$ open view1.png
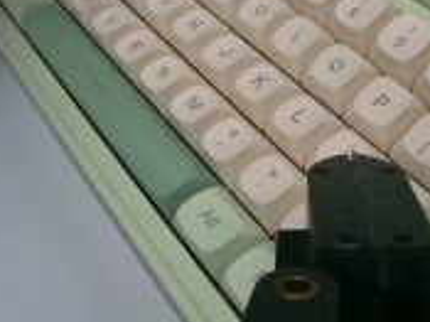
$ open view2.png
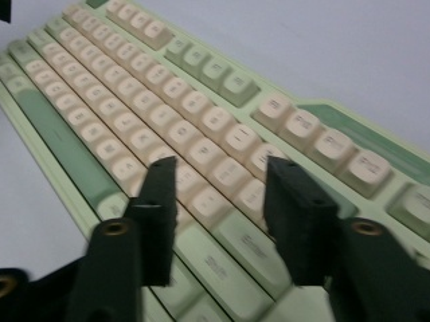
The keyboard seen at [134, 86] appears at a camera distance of 19.3cm.
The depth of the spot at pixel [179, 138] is 16.7cm.
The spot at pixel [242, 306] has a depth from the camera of 12.0cm.
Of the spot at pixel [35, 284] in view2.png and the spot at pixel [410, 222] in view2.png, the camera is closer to the spot at pixel [35, 284] in view2.png.
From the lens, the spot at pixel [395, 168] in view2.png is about 14.8cm away.
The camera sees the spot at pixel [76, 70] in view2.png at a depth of 21.0cm.
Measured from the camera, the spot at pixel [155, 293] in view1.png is 16.9cm away.
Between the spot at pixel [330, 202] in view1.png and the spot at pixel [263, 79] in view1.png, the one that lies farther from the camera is the spot at pixel [263, 79] in view1.png.
